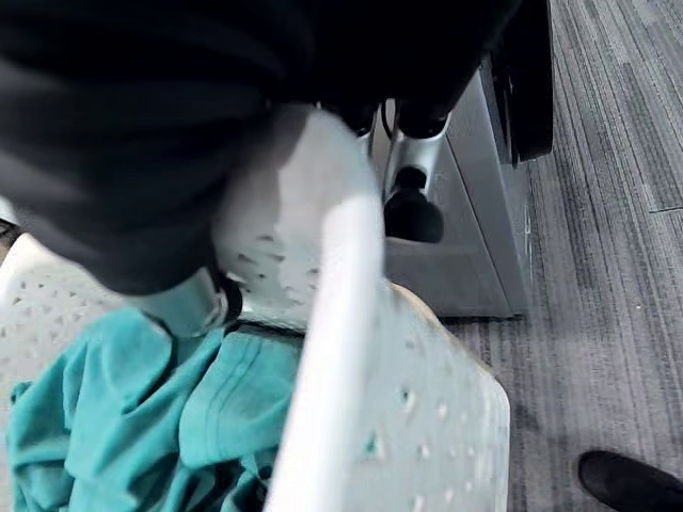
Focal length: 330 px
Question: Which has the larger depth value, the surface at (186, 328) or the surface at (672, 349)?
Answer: the surface at (672, 349)

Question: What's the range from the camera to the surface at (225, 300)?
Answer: ~9.6 centimetres

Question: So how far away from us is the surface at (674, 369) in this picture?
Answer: ~48.3 centimetres

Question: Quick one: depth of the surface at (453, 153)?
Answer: ~28.5 centimetres

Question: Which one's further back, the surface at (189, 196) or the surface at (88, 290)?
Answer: the surface at (88, 290)

